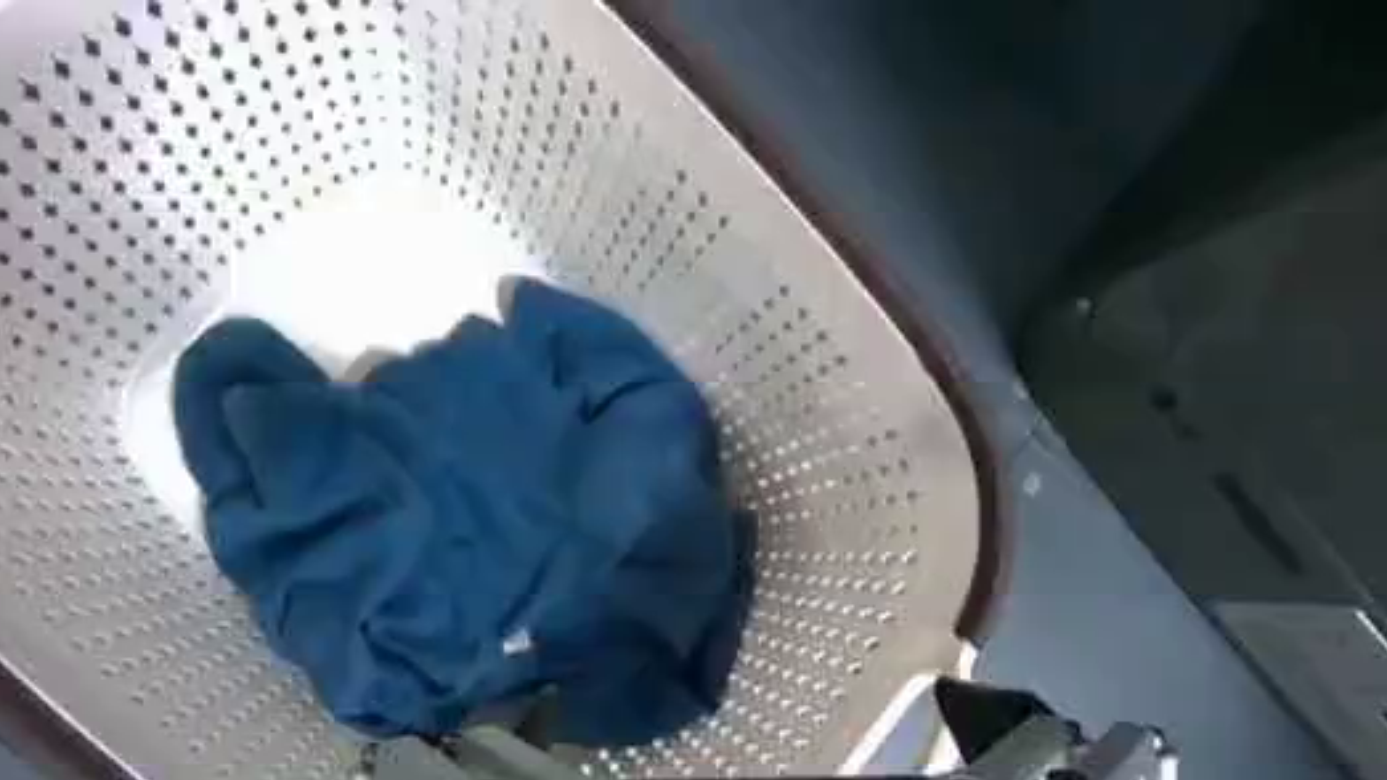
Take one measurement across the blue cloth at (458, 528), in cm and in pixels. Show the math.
Real size ≈ 20.6 cm
Endpoints: (218, 562), (727, 492)
Apparent size = √((727 − 218)² + (562 − 492)²) = 514 px
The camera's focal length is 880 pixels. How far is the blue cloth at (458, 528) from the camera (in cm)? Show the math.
Depth = focal length × real size / apparent size = 880 × 20.6 / 514 = 35.3 cm
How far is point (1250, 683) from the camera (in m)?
0.528
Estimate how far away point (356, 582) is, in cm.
34.3
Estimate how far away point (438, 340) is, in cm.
38.0
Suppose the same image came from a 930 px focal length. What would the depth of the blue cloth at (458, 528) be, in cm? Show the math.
Depth = focal length × real size / apparent size = 930 × 20.6 / 514 = 37.3 cm
